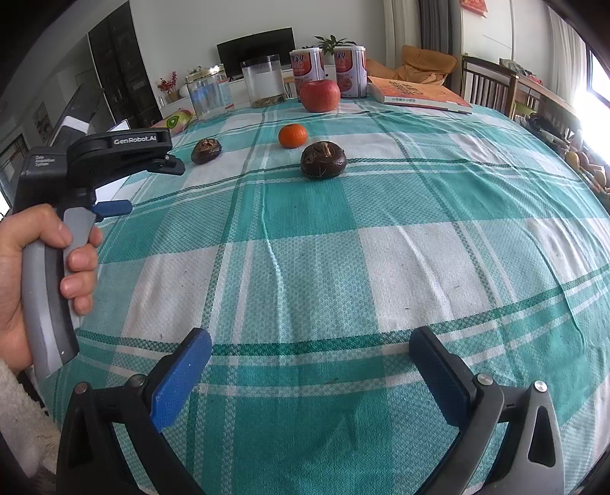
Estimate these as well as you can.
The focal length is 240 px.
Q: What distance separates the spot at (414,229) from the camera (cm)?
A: Close to 15.7 centimeters.
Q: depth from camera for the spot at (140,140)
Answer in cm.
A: Maybe 11.7 centimeters.
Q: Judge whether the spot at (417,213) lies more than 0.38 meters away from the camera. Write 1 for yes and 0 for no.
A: 0
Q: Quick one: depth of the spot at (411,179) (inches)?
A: That's 7.7 inches.
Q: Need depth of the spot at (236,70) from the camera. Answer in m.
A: Roughly 1.957 meters.
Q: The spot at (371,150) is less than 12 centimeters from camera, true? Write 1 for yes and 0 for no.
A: 0
